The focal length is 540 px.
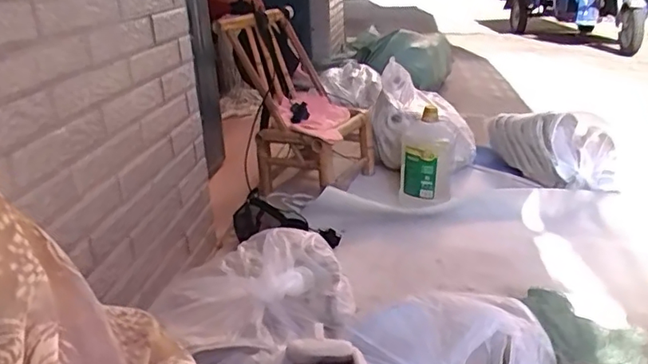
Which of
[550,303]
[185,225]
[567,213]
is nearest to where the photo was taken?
[550,303]

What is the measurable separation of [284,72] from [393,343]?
1.35 metres

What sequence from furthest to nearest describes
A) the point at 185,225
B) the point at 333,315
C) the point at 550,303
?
the point at 185,225 > the point at 550,303 > the point at 333,315

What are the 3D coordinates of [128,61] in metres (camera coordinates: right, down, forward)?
(-0.387, -0.237, 1.065)

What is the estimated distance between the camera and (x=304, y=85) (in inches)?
114.64

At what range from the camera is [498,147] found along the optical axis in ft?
7.09

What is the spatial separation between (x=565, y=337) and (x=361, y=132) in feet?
3.46

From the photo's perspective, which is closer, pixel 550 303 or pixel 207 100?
pixel 550 303

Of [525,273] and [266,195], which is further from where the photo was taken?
[266,195]

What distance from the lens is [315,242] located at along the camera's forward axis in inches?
40.39

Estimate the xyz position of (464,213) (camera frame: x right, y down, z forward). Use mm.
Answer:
(461, 103, 1765)

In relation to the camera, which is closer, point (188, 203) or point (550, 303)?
point (550, 303)

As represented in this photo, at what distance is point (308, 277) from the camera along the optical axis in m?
0.93

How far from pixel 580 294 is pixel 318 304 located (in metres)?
0.78

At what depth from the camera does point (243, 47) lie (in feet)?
6.00

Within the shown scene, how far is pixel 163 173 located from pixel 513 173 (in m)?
1.39

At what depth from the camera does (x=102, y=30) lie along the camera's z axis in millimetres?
964

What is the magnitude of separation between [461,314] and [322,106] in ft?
4.42

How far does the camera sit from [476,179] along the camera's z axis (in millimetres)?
1979

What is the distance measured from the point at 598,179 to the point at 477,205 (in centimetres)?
45.1

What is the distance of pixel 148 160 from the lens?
3.780 ft

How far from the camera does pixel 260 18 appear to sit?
1.97 m

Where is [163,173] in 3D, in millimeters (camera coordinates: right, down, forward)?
(-366, -19, 1228)
